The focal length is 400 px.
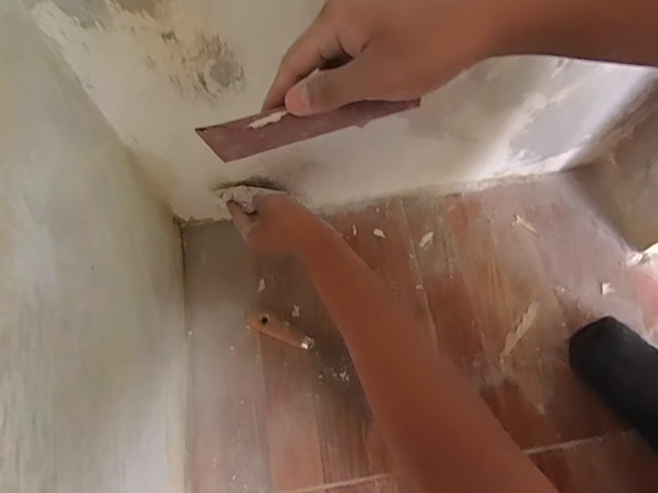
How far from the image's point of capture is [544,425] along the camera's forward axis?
494 mm

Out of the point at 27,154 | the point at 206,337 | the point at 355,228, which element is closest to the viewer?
the point at 27,154

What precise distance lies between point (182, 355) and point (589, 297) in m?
0.549

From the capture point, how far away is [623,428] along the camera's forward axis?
490mm

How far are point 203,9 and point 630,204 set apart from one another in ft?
1.943

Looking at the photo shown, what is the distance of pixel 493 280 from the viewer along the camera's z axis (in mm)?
560

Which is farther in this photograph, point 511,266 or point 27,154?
point 511,266

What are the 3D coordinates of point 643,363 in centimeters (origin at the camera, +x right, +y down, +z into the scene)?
(39.1, 14.6, 50.2)

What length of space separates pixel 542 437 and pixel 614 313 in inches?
7.69

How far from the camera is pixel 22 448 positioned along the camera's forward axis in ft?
0.714

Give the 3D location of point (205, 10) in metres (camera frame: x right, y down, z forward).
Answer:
(-0.090, -0.173, 0.297)

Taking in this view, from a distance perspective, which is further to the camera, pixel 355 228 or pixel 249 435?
pixel 355 228

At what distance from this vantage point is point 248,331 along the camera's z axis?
537 millimetres

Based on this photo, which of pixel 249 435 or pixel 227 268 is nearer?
pixel 249 435

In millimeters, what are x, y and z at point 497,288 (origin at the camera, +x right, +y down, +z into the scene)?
(231, 58, 555)

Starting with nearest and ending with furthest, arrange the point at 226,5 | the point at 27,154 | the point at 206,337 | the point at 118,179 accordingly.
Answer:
the point at 27,154
the point at 226,5
the point at 118,179
the point at 206,337

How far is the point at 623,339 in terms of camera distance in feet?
1.684

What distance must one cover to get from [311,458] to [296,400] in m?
0.068

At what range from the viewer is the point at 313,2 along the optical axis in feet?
0.994

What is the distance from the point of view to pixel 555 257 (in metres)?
0.572

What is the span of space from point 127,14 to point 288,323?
36.9 centimetres

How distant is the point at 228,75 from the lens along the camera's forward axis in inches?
13.97

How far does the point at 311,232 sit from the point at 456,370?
7.64 inches
